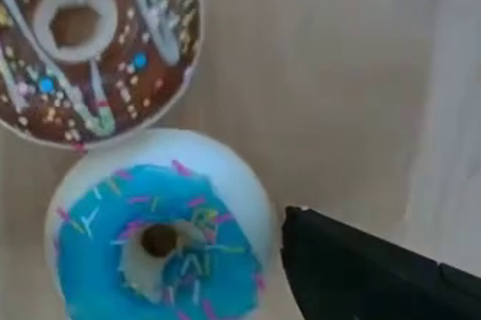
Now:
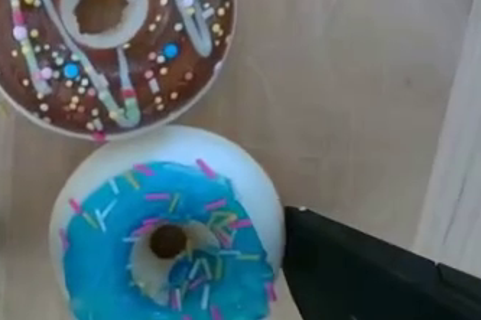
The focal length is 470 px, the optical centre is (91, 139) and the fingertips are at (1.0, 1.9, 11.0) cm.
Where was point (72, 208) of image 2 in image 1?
[60, 216]
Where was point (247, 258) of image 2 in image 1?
[233, 251]
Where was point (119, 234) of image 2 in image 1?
[106, 237]
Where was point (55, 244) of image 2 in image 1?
[49, 250]
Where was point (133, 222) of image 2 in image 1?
[118, 226]
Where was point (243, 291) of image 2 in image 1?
[232, 284]
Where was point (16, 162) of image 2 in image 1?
[7, 172]
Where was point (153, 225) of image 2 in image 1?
[139, 227]
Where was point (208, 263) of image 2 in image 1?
[197, 258]
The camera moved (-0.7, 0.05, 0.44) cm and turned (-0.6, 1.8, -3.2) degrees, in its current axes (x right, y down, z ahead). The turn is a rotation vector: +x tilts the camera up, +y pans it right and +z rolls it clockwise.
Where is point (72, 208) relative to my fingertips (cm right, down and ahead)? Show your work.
Same point in image 1: (60, 216)
Lens distortion: small
Corrected for the turn = (60, 216) rotated by (0.6, -1.8, 3.2) degrees = (41, 209)
Parallax in x = 41 − 72 = -31 px
Pixels from centre = 41 − 91 = -50 px
Depth = (focal length × move right − pixels from centre × move ahead) ÷ parallax = (470 × (-0.7) − (-50) × 0.44) ÷ (-31) = (-329 − (-22)) ÷ (-31) = -307 ÷ (-31) = 9.9 cm
Right of the camera = (x − centre x) × depth ÷ focal length = (72 − 91) × 9.9 ÷ 470 = -0.4 cm
Down from the camera = (y − centre y) × depth ÷ focal length = (208 − 139) × 9.9 ÷ 470 = 1.5 cm
Offset = (right, down, depth) − fingertips = (-0.4, 1.5, 9.9) − (1.0, 1.9, 11.0) = (-1.4, -0.4, -1.1) cm
Is that point where the fingertips would close? yes
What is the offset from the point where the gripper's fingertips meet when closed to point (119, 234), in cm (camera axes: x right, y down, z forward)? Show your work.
Same point in image 1: (106, 237)
Lens distortion: small
Corrected for the turn = (106, 237) rotated by (0.6, -1.8, 3.2) degrees = (86, 232)
Parallax in x = 86 − 119 = -33 px
Pixels from centre = 86 − 91 = -5 px
Depth = (focal length × move right − pixels from centre × move ahead) ÷ parallax = (470 × (-0.7) − (-5) × 0.44) ÷ (-33) = (-329 − (-2.2)) ÷ (-33) = -326.8 ÷ (-33) = 9.9 cm
Right of the camera = (x − centre x) × depth ÷ focal length = (119 − 91) × 9.9 ÷ 470 = 0.6 cm
Down from the camera = (y − centre y) × depth ÷ focal length = (234 − 139) × 9.9 ÷ 470 = 2.0 cm
Offset = (right, down, depth) − fingertips = (0.6, 2.0, 9.9) − (1.0, 1.9, 11.0) = (-0.4, 0.1, -1.1) cm
Is that point where the fingertips would close? yes
